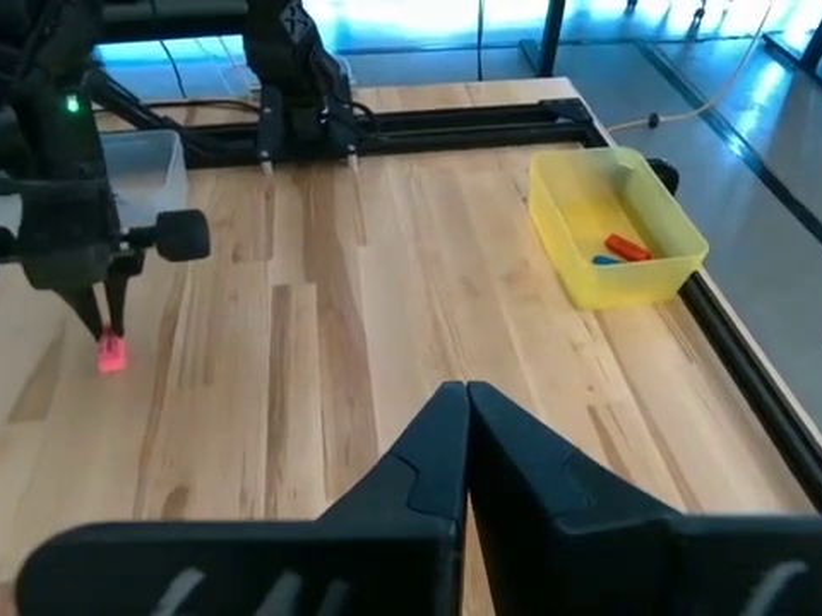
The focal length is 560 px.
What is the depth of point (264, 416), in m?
0.463
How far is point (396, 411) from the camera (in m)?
0.468
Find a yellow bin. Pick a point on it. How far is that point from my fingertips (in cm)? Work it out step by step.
Where the fingertips would meet: pixel (472, 402), depth ≈ 10.9 cm
Yellow bin: pixel (600, 195), depth ≈ 65.9 cm
Forward = object depth − fingertip depth = 65.9 − 10.9 = 55.0 cm
Right of the fingertips ≈ 20.4 cm
Down from the fingertips ≈ -15.2 cm
Total distance = √(forward² + right² + down²) = √(55.0² + 20.4² + (-15.2)²) = 60.6 cm
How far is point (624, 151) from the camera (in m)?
0.637
